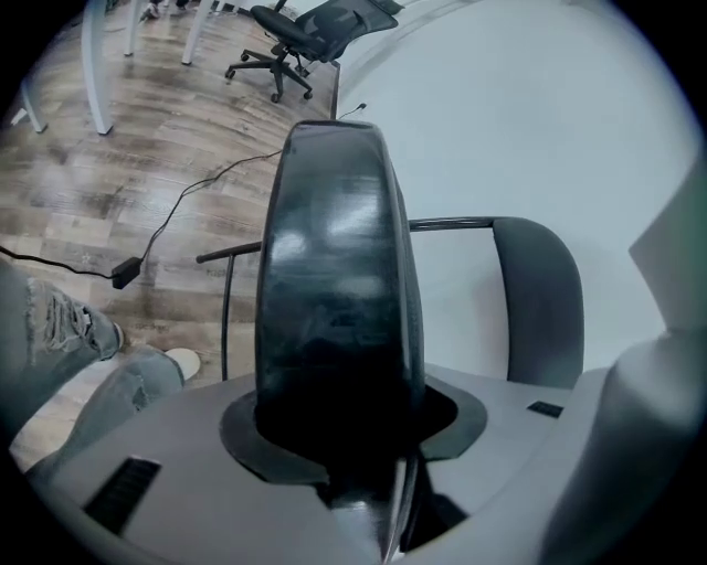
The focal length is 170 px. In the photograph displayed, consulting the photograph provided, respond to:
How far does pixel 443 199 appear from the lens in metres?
0.431

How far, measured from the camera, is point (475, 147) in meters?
0.360

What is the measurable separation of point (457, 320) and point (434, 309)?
0.069 meters

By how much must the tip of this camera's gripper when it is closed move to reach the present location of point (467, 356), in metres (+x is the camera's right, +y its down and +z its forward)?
(0.279, 0.140, 0.241)

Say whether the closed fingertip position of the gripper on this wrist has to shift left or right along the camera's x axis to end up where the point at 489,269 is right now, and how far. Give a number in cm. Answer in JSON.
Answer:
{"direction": "right", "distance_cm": 32.0}

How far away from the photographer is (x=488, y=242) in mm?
340

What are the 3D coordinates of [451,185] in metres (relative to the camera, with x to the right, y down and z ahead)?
(0.287, -0.280, 0.413)

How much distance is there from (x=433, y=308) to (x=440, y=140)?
1.850 ft

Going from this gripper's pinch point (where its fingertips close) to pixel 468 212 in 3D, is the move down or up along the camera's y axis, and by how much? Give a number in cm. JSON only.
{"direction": "up", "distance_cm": 23.8}

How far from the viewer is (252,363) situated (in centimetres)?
55.4

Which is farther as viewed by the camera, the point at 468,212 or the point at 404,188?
the point at 404,188

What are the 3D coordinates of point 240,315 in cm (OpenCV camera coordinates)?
(-43.3, 13.2, 55.7)

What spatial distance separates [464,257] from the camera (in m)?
0.385

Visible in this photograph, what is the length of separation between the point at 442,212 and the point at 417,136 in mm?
352

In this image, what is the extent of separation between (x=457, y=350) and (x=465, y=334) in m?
0.046

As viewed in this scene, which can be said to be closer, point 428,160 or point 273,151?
point 428,160

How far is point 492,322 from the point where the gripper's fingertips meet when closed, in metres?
0.386

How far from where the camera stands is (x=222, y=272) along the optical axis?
529mm

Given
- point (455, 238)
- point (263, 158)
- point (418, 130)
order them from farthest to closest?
point (263, 158) > point (418, 130) > point (455, 238)

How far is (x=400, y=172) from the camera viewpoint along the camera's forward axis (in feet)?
1.792

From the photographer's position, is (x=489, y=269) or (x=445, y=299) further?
(x=445, y=299)

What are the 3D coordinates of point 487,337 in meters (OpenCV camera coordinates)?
(0.320, 0.136, 0.325)

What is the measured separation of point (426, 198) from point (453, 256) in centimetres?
21.0

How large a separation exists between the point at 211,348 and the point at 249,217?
1.756 ft

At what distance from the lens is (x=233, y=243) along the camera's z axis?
0.568 m

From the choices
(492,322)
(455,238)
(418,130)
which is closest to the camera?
(492,322)

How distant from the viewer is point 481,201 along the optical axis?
1.166 feet
